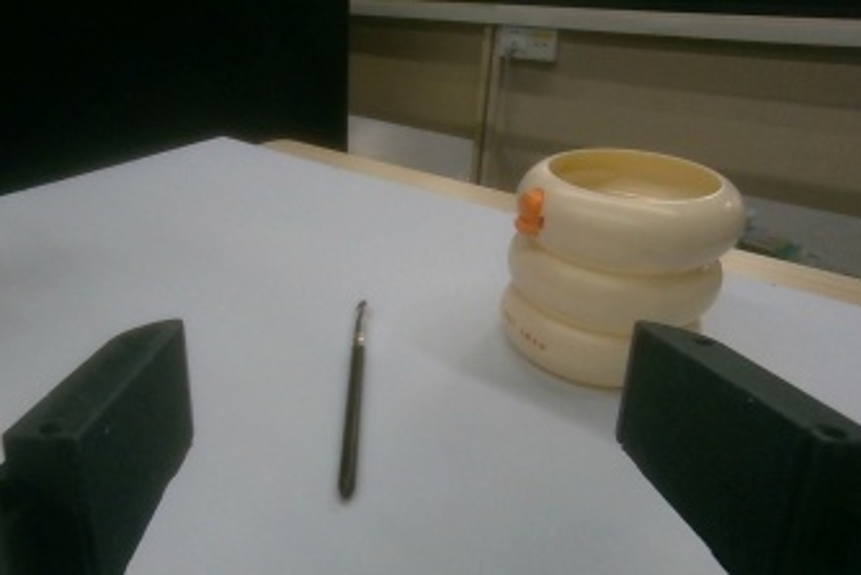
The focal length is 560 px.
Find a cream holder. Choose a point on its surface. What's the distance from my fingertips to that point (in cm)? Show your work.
Where the fingertips would meet: pixel (396, 342), depth ≈ 11.2 cm
Cream holder: pixel (632, 212), depth ≈ 23.6 cm
Forward = object depth - fingertip depth = 23.6 - 11.2 = 12.4 cm
Right of the fingertips ≈ 11.0 cm
Down from the fingertips ≈ -4.8 cm
Total distance = √(forward² + right² + down²) = √(12.4² + 11.0² + (-4.8)²) = 17.3 cm
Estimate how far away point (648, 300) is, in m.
0.25
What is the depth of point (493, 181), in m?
2.00
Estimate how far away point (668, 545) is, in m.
0.21
